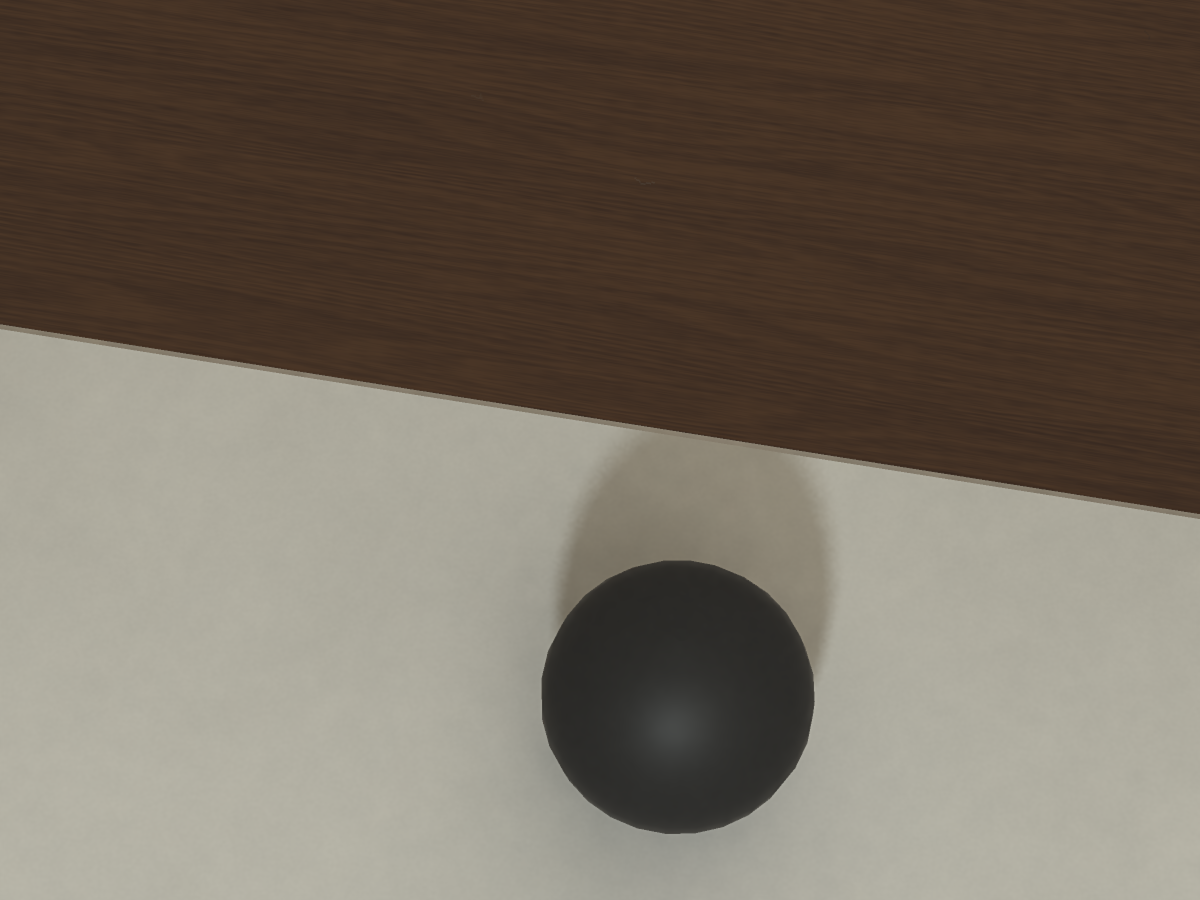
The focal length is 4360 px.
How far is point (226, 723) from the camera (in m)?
0.653
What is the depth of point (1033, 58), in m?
1.546
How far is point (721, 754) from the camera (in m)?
0.616
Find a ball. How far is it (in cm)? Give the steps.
Pixel: (677, 697)
Edges: (678, 560), (678, 833)
Size in the image = 833 - 560 = 273 px
Actual size ≈ 3.9 cm
Distance from the camera = focal length × actual size / size in the image = 4360 × 3.9 / 273 = 62.3 cm
